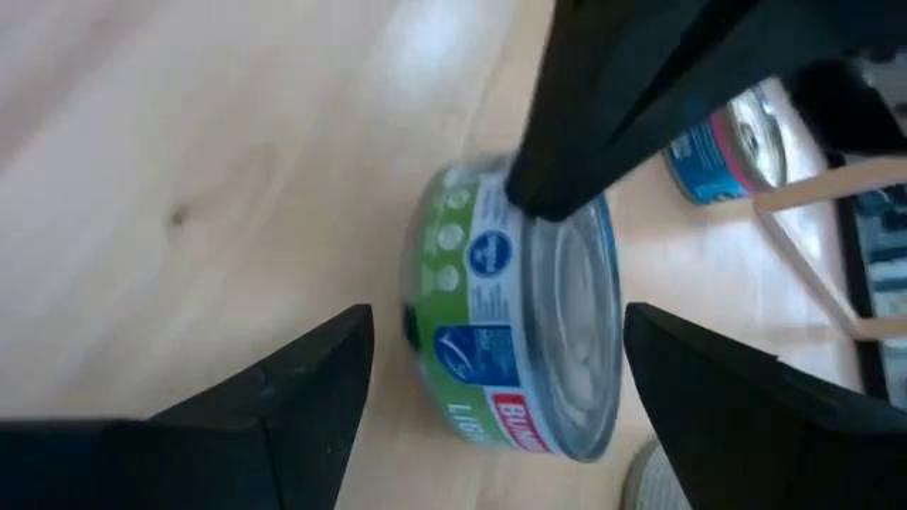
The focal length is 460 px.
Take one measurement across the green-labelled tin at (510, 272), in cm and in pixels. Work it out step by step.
True size ≈ 6.7 cm
Edge pixels: (507, 157), (516, 446)
Apparent size = √((516 − 507)² + (446 − 157)²) = 289 px
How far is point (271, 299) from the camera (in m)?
0.11
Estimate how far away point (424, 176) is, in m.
0.15
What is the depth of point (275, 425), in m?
0.06
